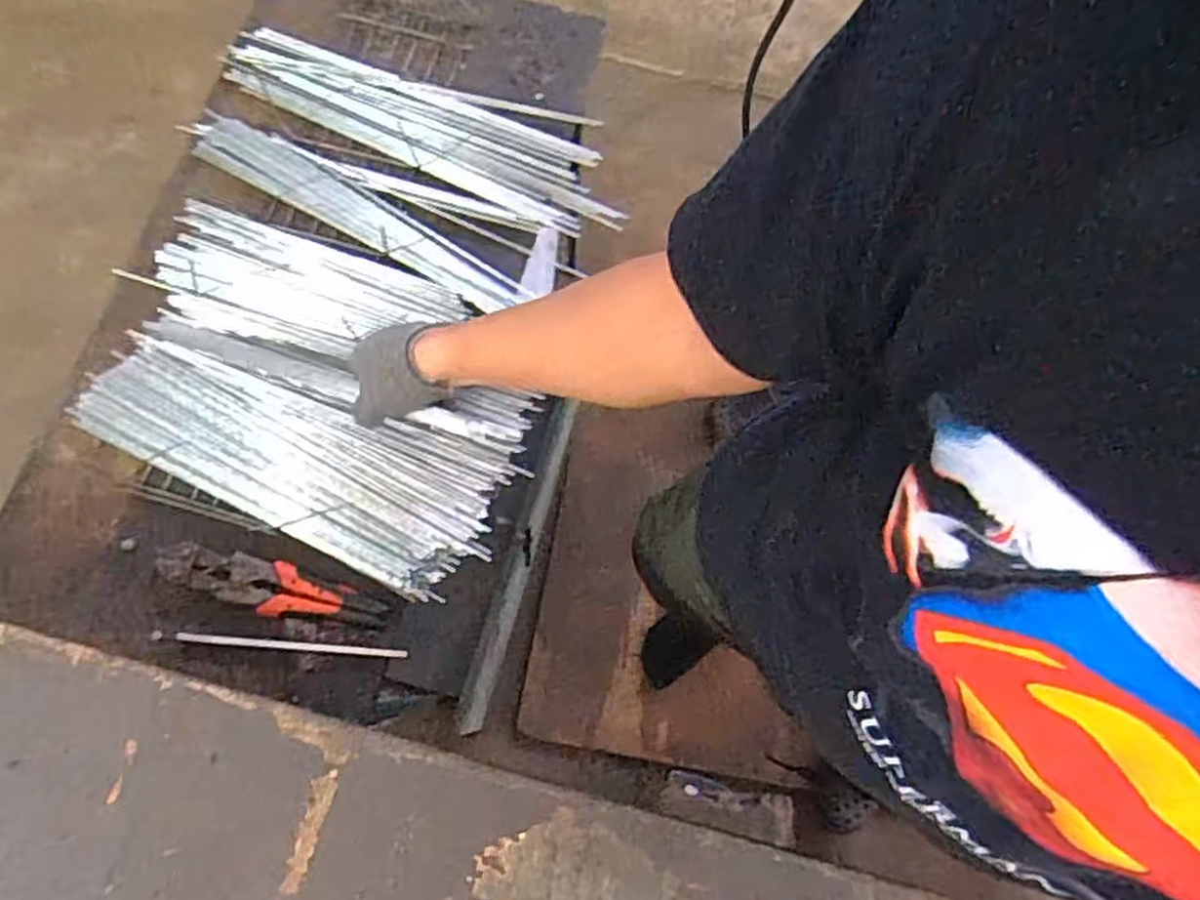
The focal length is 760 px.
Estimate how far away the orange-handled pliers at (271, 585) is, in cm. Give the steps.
Opposite edges: (154, 564), (387, 611)
Real size across the line of sight ≈ 21.1 cm
Size in pixels = √((387 - 154)² + (611 - 564)²) = 238 px
Distance from the camera = focal length × real size / size in pixels = 760 × 21.1 / 238 = 67.4 cm
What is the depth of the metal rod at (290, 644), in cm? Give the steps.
Opposite edges: (172, 636), (407, 656)
Real size across the line of sight ≈ 20.6 cm
Size in pixels = √((407 - 172)² + (656 - 636)²) = 236 px
Distance from the camera = focal length × real size / size in pixels = 760 × 20.6 / 236 = 66.3 cm
